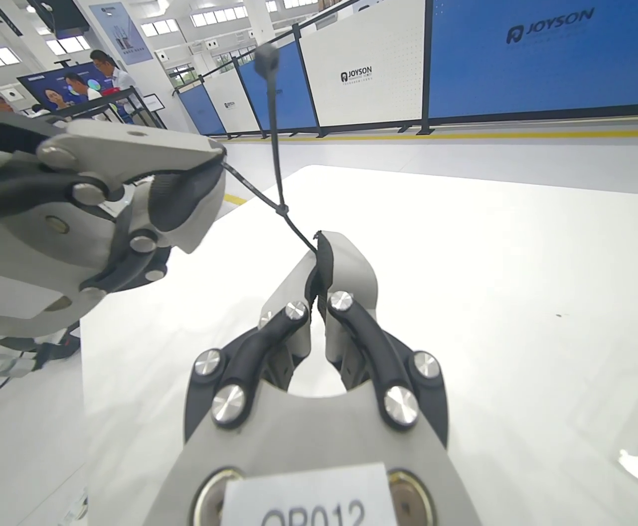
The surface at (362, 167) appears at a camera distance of 194 cm.
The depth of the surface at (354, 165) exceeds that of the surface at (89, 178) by 192 cm.
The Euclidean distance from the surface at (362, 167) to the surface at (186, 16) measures 510 cm.
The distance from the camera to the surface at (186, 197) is 9 cm.
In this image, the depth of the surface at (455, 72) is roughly 177 cm.
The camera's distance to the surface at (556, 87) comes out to 148 cm.
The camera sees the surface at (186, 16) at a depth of 409 cm.
